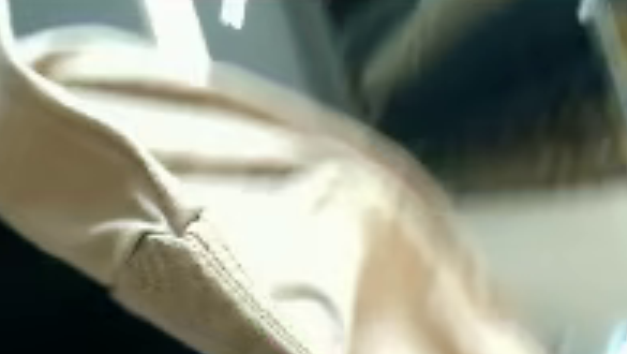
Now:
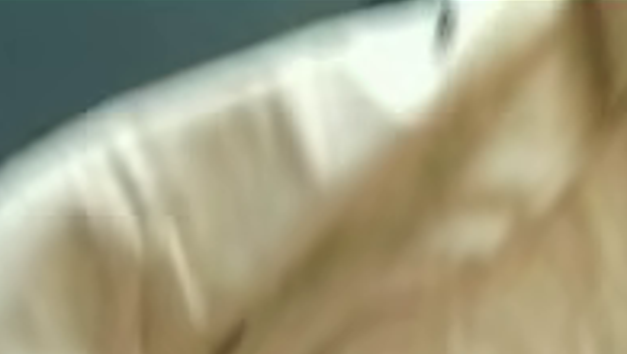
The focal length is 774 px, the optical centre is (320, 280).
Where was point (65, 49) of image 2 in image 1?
out of view
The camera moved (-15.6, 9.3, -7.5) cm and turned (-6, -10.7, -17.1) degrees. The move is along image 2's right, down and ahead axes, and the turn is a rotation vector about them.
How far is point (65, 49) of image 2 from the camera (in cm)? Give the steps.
Match in image 1: out of view, so can't triangulate
Depth ~ 28.1 cm
